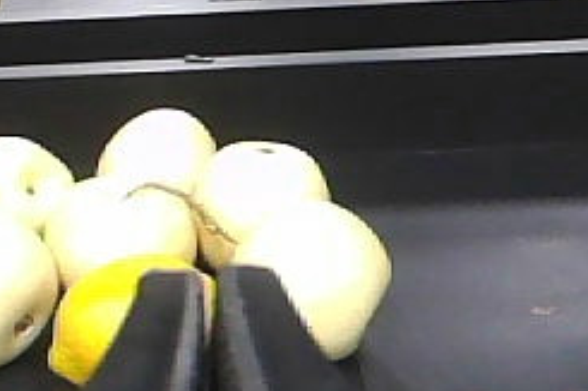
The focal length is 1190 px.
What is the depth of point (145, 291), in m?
0.108
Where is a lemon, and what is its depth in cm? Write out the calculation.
Position in the image: (90, 317)
Endpoints: (48, 365), (155, 255)
Span in the image = √((155 - 48)² + (365 - 255)²) = 153 px
Physical span ≈ 7.3 cm
Distance from the camera = focal length · physical span / span in the image = 1190 · 7.3 / 153 = 56.8 cm
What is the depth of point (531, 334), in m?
0.616
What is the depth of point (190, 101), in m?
0.820
